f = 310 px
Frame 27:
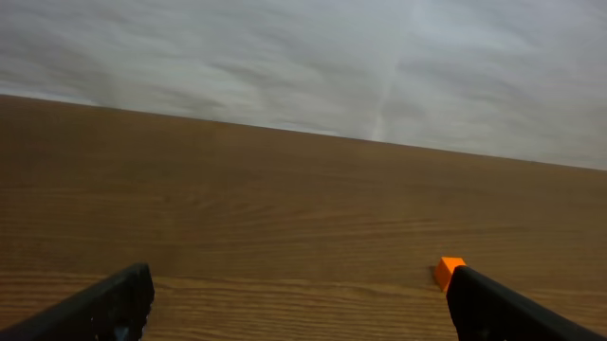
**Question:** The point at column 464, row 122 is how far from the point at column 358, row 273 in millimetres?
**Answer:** I get 490 mm.

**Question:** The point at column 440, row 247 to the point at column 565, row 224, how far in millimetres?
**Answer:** I get 280 mm.

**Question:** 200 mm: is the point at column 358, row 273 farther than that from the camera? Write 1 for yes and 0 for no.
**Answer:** 1

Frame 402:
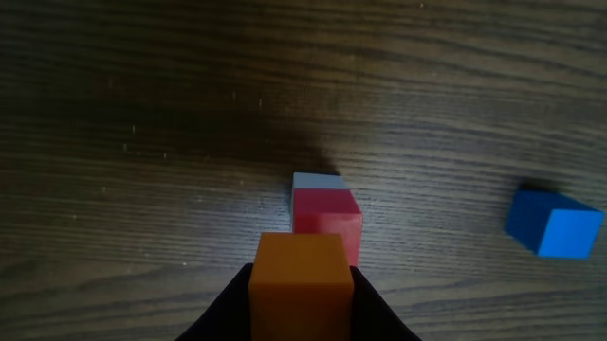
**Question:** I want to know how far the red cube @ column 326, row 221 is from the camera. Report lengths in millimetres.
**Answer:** Its depth is about 116 mm.

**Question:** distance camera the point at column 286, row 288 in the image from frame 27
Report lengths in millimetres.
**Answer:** It's 301 mm away.

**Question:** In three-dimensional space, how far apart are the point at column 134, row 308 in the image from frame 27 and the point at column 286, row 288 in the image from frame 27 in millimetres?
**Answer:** They're about 228 mm apart.

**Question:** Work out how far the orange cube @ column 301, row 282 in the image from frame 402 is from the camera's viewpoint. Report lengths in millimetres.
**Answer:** It's roughly 79 mm from the lens.

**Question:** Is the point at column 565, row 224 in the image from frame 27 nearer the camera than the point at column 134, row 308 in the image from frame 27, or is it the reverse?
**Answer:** Going with the point at column 134, row 308 in the image from frame 27.

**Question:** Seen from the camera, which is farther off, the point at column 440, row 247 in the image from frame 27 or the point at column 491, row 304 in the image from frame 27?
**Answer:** The point at column 440, row 247 in the image from frame 27 is more distant.

